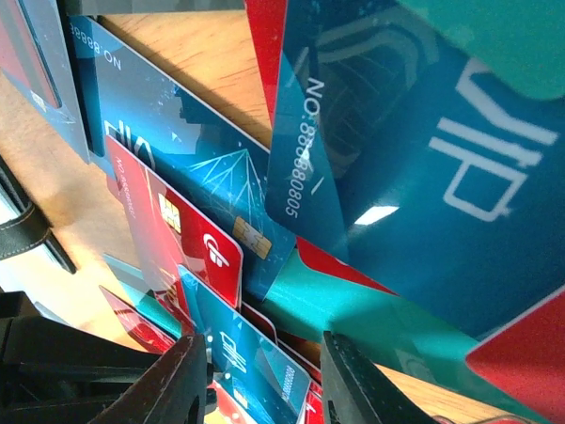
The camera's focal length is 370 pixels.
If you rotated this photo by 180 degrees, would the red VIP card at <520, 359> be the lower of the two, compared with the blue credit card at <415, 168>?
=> no
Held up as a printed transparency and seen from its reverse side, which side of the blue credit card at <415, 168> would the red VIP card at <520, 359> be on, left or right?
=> left
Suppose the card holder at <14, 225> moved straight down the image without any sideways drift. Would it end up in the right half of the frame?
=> no
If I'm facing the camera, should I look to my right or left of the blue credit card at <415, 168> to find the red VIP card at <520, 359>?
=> left
